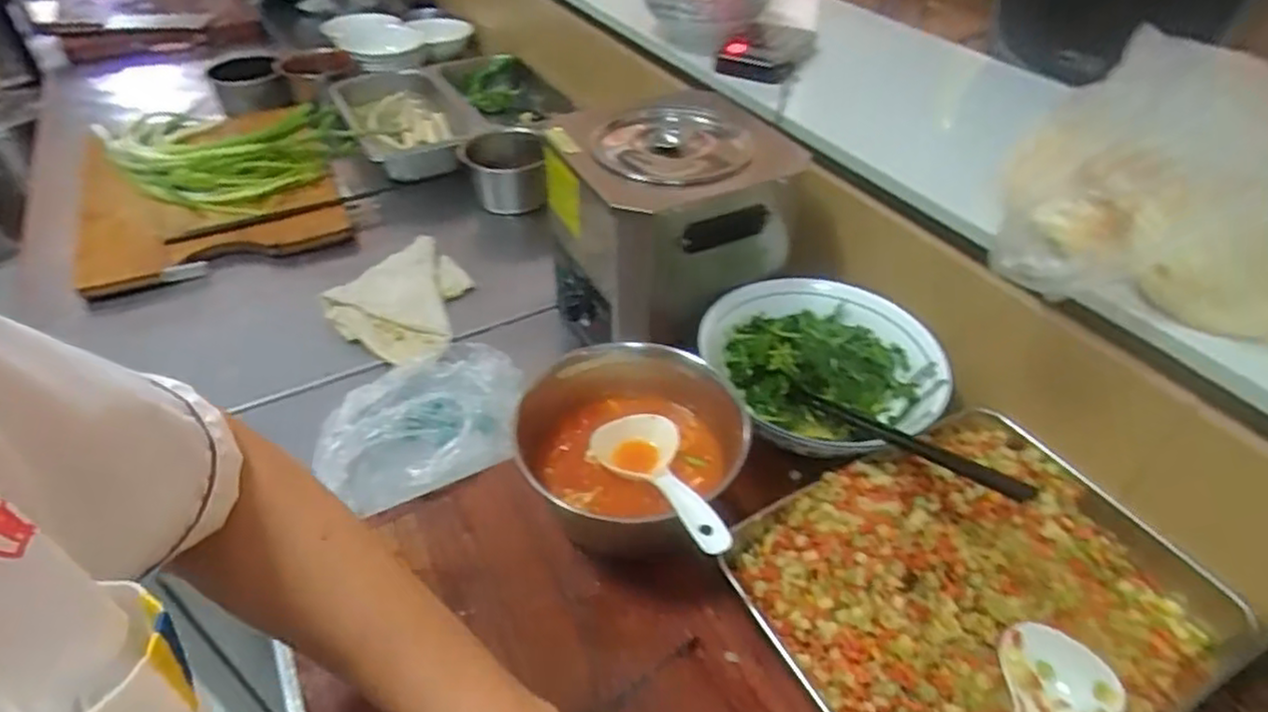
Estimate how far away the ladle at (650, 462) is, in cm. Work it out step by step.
Opposite edges: (594, 430), (733, 544)
True size ≈ 12.8 cm
Apparent size = √((733 - 594)² + (544 - 430)²) = 180 px
Focal length ≈ 700 px
Distance from the camera = focal length · true size / apparent size = 700 · 12.8 / 180 = 49.8 cm
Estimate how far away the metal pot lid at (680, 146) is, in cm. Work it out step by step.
Opposite edges: (592, 146), (752, 146)
True size ≈ 14.1 cm
Apparent size = 752 - 592 = 160 px
Distance from the camera = focal length · true size / apparent size = 700 · 14.1 / 160 = 61.7 cm
